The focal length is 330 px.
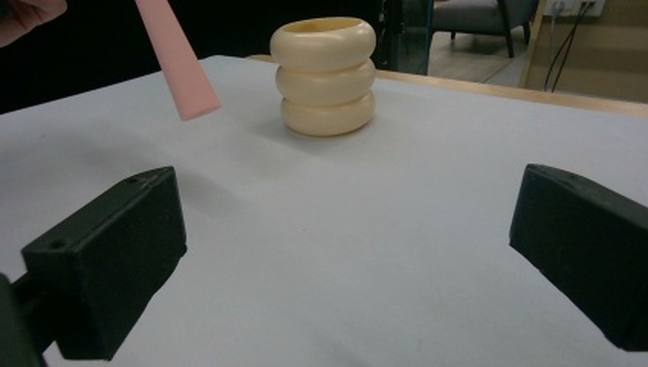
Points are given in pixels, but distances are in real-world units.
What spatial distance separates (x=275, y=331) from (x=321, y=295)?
30 millimetres

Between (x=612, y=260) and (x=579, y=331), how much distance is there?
0.120 meters

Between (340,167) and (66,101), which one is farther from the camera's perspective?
(66,101)

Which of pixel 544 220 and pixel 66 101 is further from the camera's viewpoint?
pixel 66 101

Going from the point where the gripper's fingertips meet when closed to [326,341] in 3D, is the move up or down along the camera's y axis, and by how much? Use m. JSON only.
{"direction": "down", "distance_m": 0.070}

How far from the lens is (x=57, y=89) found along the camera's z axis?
2.095 feet

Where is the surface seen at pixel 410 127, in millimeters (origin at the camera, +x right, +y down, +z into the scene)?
(90, -58, 345)

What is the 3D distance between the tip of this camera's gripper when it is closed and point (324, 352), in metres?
0.084

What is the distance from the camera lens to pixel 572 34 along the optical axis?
1201 millimetres

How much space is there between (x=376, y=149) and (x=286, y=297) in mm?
177

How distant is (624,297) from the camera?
0.201 feet

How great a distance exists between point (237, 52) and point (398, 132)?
80.0 cm

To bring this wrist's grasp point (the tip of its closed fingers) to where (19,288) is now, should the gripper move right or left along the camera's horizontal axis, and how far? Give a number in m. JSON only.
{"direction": "left", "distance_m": 0.059}

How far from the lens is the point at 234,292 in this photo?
188 mm

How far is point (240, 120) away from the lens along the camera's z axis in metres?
0.401

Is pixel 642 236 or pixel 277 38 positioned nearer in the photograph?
pixel 642 236

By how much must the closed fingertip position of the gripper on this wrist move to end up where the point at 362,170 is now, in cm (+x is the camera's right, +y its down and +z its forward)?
(2.5, -1.7, 17.1)

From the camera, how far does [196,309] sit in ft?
0.593

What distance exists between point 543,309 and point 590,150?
18.7 cm

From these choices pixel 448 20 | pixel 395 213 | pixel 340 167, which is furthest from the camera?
pixel 448 20

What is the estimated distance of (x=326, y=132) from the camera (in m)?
0.335

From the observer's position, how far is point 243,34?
39.09 inches

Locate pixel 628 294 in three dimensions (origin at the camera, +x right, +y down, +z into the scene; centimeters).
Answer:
(5.6, 2.0, 6.0)

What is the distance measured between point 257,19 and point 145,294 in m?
1.112

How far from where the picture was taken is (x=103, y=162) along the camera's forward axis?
1.099 ft

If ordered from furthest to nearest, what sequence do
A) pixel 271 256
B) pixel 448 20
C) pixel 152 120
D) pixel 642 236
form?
pixel 448 20, pixel 152 120, pixel 271 256, pixel 642 236

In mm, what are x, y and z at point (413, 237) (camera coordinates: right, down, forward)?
(58, 35, 212)
